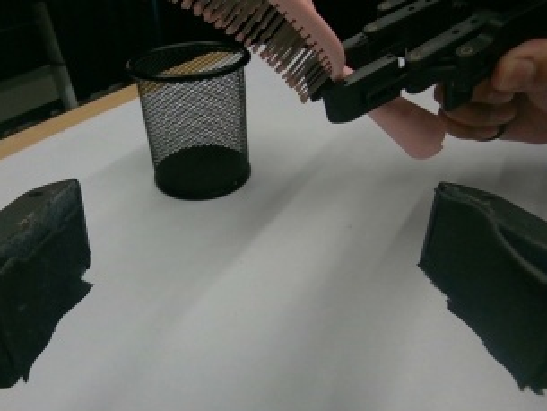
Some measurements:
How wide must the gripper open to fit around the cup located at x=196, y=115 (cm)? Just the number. 7.7
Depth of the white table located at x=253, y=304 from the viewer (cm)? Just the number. 22.3
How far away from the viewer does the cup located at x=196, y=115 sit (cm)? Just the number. 27.2
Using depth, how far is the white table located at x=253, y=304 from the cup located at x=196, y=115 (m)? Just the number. 0.135
